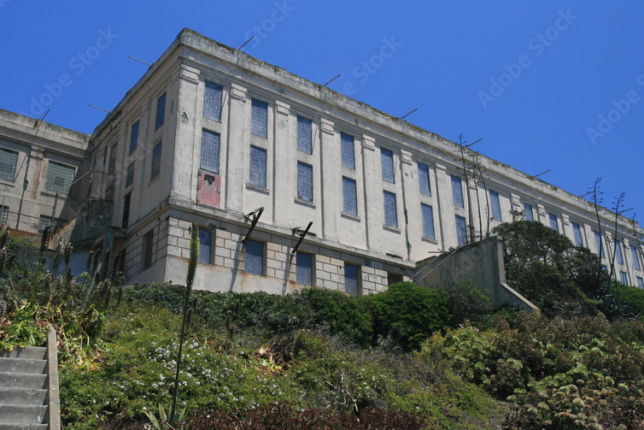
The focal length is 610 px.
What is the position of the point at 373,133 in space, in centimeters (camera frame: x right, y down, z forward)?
(237, -374, 2850)

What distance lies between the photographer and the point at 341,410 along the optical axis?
9593 millimetres

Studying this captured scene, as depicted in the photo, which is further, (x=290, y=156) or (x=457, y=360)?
(x=290, y=156)

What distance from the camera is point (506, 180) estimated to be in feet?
115

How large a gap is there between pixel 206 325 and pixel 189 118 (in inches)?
447

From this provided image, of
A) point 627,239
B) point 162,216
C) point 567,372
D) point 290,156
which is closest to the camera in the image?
point 567,372

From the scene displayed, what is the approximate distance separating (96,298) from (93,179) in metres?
18.8

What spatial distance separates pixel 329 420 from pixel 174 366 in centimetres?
317

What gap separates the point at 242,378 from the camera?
380 inches

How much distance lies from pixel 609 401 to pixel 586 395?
1.40 feet

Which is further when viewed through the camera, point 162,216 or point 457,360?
point 162,216

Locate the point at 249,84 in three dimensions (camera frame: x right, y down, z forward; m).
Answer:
(-2.90, -5.23, 24.54)

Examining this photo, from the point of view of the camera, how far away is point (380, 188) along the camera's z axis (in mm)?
27560

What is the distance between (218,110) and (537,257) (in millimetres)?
13613

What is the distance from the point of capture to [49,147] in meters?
28.7

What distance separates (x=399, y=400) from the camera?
32.8ft

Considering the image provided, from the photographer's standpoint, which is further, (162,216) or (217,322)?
(162,216)

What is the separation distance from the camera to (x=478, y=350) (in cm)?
1377

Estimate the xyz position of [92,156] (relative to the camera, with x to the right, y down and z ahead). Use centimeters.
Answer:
(-1124, -289, 2964)

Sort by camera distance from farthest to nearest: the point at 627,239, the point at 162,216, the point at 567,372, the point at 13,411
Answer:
the point at 627,239 > the point at 162,216 > the point at 567,372 > the point at 13,411

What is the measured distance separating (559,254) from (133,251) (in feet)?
54.0

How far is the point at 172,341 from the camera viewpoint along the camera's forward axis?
407 inches

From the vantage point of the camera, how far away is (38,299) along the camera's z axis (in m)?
10.0
